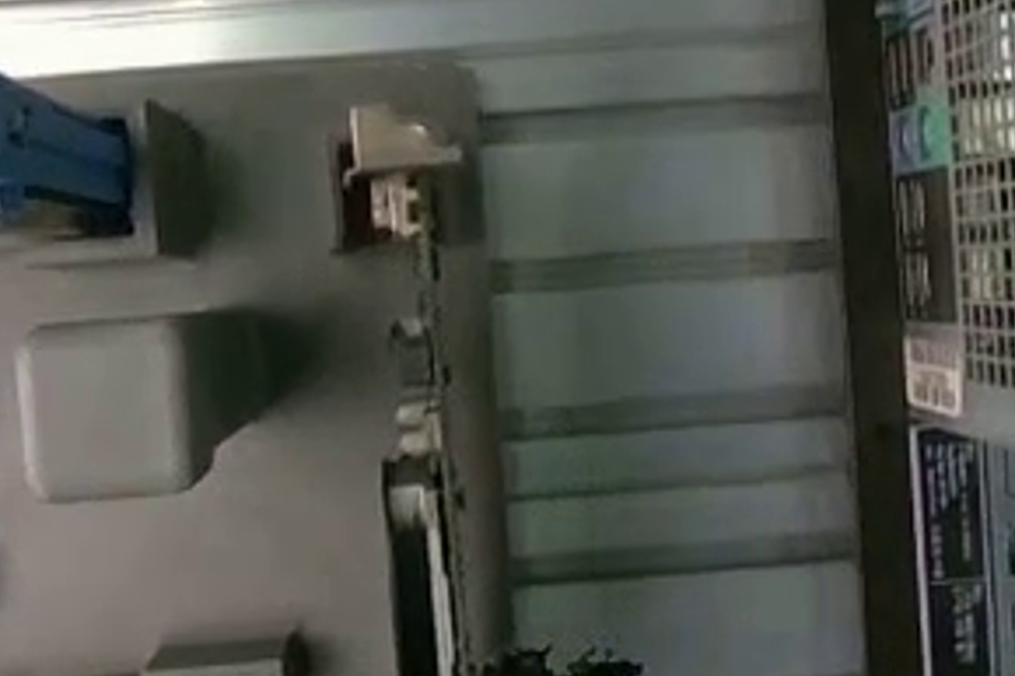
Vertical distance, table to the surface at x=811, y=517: 0.0 inches
